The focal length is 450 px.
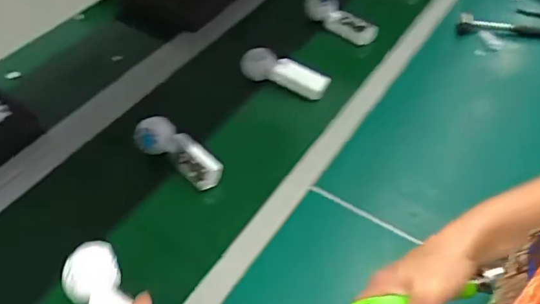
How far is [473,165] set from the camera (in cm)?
106.9

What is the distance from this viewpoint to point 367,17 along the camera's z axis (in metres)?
1.098

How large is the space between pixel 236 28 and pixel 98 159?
513 mm

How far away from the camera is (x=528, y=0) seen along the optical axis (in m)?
1.131

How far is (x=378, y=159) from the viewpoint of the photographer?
0.894m

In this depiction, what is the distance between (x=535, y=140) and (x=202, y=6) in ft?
2.758

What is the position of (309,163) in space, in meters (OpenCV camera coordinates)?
(0.066, 0.020, 0.777)

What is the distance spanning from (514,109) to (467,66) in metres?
0.150

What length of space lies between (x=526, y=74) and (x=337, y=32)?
0.424 meters

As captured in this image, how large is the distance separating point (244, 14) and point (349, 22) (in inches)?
9.89

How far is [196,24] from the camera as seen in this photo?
1160 millimetres

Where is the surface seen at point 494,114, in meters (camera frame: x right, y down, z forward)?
(0.505, -0.083, 1.071)

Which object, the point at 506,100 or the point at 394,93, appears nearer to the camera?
the point at 394,93

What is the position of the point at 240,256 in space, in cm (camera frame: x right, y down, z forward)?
(-4.6, 15.8, 67.3)

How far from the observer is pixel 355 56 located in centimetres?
106.3

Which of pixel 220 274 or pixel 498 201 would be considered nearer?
pixel 498 201

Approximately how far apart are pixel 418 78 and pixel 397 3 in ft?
0.908

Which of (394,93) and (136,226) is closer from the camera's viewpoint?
(136,226)

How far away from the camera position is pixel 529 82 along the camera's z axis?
1.061 m

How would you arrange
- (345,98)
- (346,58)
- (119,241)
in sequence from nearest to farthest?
(119,241)
(345,98)
(346,58)

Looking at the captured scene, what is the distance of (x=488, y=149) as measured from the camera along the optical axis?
1076mm

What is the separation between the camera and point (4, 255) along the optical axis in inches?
26.49

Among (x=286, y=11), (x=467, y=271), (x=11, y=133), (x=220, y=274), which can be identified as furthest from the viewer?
(x=286, y=11)
